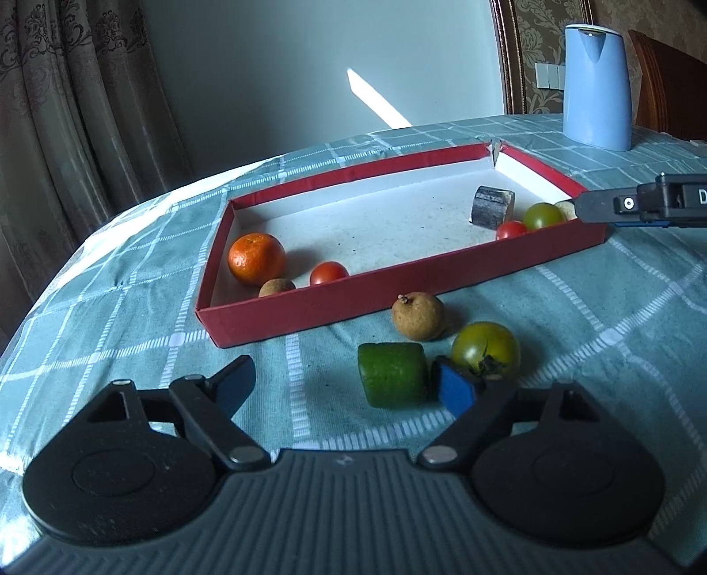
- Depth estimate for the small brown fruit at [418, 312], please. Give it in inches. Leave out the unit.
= 6.7
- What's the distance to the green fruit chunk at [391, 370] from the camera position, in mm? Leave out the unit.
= 138
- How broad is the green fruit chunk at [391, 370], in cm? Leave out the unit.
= 3.0
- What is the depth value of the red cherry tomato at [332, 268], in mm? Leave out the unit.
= 212
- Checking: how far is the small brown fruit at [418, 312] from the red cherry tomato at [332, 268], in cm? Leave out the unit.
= 6.7
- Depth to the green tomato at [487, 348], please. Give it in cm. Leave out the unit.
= 13.3
